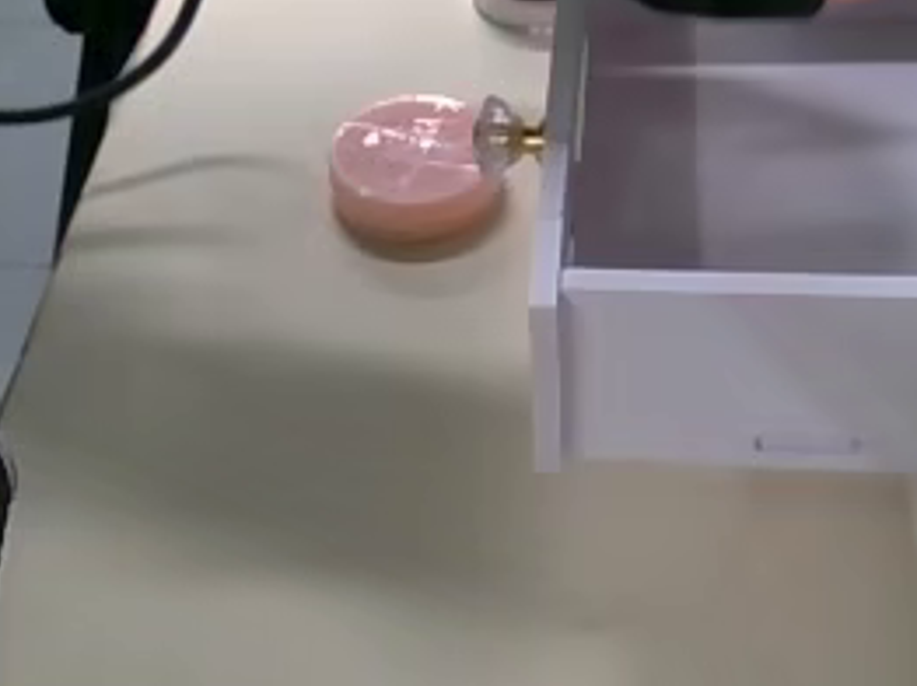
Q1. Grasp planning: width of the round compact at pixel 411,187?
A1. 48 mm.

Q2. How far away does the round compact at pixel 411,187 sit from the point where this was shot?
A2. 405 mm.

